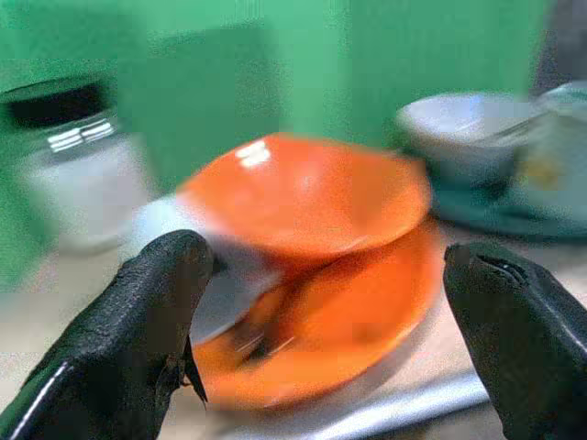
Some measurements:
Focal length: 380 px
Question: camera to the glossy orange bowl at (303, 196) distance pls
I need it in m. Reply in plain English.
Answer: Looking through the camera, the glossy orange bowl at (303, 196) is about 0.351 metres away.

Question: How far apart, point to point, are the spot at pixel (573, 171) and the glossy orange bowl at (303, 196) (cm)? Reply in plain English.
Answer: The direct distance between the spot at pixel (573, 171) and the glossy orange bowl at (303, 196) works out to 20.7 centimetres.

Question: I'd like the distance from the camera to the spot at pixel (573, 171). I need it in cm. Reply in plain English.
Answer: Relative to the camera, the spot at pixel (573, 171) sits at a depth of 25.0 centimetres.

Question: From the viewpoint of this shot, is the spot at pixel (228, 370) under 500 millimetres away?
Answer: Yes.

